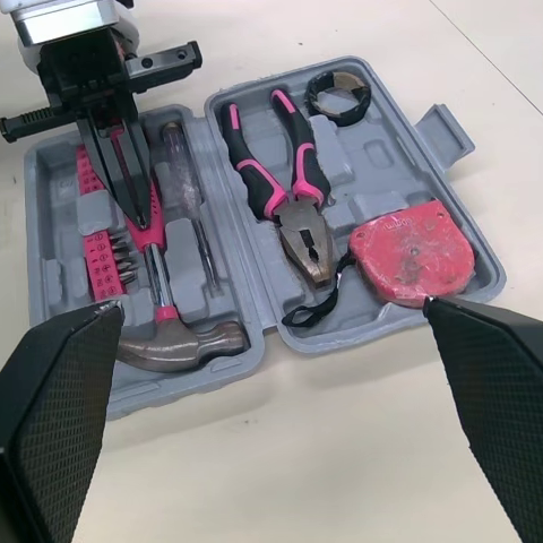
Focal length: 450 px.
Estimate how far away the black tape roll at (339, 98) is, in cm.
30.0
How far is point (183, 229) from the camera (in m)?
0.264
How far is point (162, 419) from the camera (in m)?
0.224
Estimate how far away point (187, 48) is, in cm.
23.6
